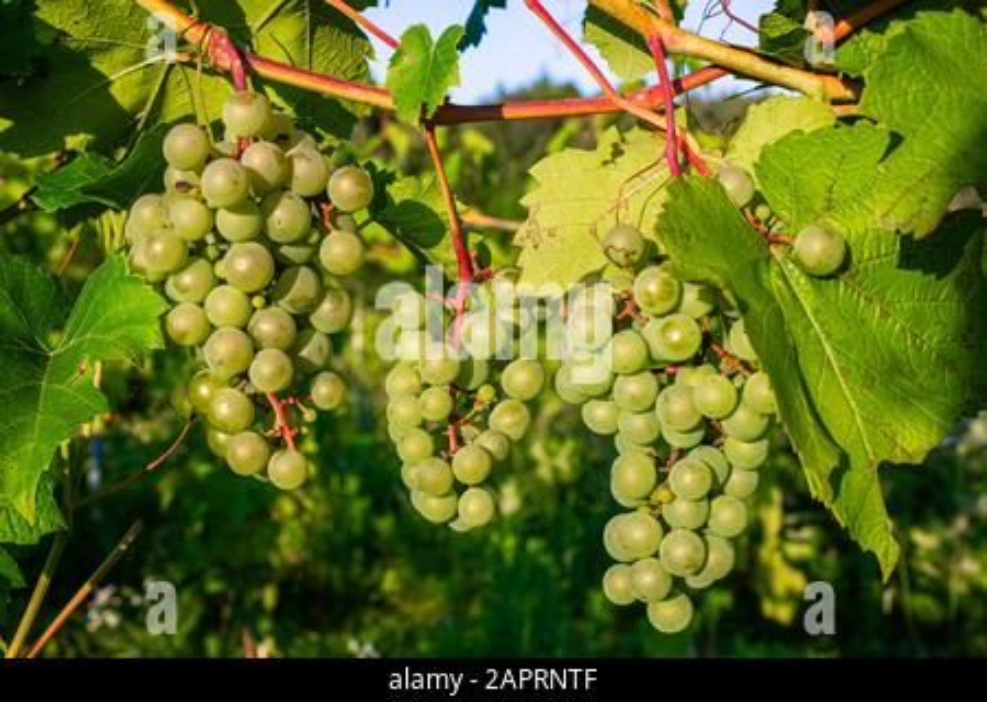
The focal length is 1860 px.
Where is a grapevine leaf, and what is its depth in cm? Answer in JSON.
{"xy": [777, 349], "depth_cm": 56.7}
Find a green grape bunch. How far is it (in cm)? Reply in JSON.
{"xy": [670, 431], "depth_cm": 61.6}
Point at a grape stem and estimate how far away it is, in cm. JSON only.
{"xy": [452, 235], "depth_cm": 64.3}
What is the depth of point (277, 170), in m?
0.605
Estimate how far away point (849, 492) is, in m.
0.574
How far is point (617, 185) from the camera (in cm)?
66.0
